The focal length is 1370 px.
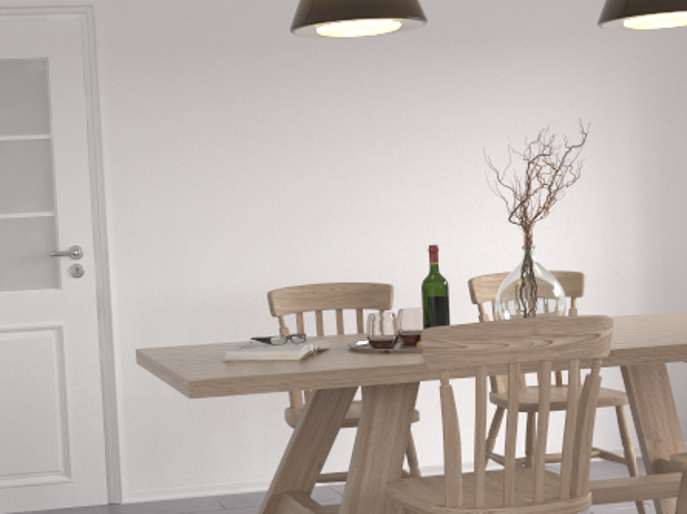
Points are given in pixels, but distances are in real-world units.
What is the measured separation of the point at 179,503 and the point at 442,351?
106 inches

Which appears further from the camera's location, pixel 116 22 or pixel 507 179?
pixel 507 179

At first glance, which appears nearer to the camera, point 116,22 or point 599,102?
point 116,22

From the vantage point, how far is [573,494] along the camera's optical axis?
3326 mm

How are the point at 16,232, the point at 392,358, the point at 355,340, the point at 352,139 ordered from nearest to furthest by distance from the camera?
the point at 392,358 → the point at 355,340 → the point at 16,232 → the point at 352,139

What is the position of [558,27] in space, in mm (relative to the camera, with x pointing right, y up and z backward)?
(927, 1001, -6135)

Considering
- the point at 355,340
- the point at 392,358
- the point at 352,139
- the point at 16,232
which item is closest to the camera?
the point at 392,358

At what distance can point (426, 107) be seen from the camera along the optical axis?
5.97 m

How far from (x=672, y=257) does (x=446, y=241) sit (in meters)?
1.07

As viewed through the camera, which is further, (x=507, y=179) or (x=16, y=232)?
(x=507, y=179)

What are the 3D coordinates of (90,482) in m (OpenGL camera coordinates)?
(-1.05, -0.94, -5.58)

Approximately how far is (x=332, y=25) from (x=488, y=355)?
4.37ft

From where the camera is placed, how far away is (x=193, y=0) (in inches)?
223

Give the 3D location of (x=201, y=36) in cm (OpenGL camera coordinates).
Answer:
(-59, 92, -569)

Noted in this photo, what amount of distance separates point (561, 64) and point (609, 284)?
100 cm

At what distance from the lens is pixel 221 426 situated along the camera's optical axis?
5738 mm

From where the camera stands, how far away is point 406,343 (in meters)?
4.26

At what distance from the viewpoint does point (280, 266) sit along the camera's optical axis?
580 centimetres

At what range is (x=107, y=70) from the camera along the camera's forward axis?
5572 mm

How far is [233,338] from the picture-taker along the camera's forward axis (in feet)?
18.8

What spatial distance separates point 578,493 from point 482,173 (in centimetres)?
289

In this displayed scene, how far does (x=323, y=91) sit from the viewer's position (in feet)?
19.1

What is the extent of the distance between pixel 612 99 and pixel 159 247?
83.5 inches
